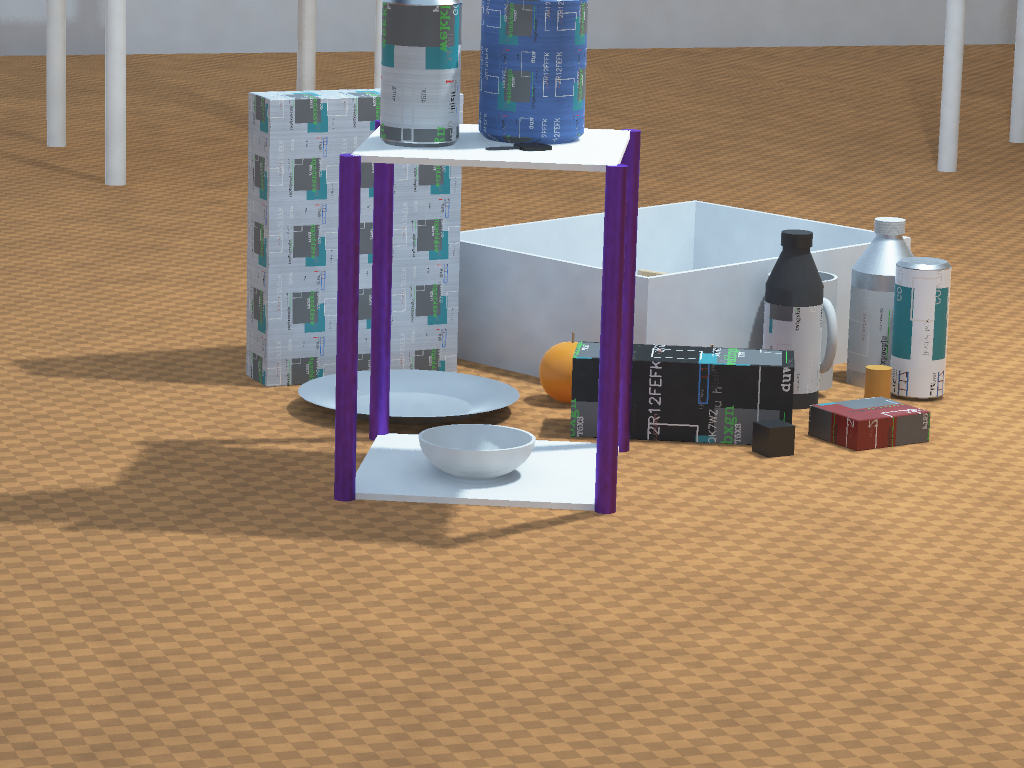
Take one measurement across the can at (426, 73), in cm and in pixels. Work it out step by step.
Real size ~ 6.5 cm
Opposite edges: (381, 72), (460, 74)
Size in the image = sqrt((460 - 381)**2 + (74 - 72)**2) = 79 px
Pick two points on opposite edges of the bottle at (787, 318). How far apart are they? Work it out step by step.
Real size ~ 5.4 cm
Opposite edges: (764, 317), (821, 320)
Size in the image = sqrt((821 - 764)**2 + (320 - 317)**2) = 57 px
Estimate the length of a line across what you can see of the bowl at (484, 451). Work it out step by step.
Real size ~ 9.2 cm
Opposite edges: (422, 451), (531, 451)
Size in the image = 531 - 422 = 109 px
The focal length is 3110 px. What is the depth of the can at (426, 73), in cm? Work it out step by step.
Depth = focal length * real size / size in the image = 3110 * 6.5 / 79 = 255.9 cm
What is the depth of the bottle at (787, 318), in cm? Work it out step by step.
Depth = focal length * real size / size in the image = 3110 * 5.4 / 57 = 294.6 cm
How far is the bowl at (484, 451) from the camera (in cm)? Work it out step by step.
Depth = focal length * real size / size in the image = 3110 * 9.2 / 109 = 262.5 cm
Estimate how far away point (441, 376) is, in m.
2.993
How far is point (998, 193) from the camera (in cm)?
436.4
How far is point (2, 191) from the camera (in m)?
4.136
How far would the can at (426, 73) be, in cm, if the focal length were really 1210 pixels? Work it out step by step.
Depth = focal length * real size / size in the image = 1210 * 6.5 / 79 = 99.6 cm
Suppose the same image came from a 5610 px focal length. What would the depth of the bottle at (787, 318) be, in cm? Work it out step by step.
Depth = focal length * real size / size in the image = 5610 * 5.4 / 57 = 531.5 cm
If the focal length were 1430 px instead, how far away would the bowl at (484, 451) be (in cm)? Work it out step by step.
Depth = focal length * real size / size in the image = 1430 * 9.2 / 109 = 120.7 cm
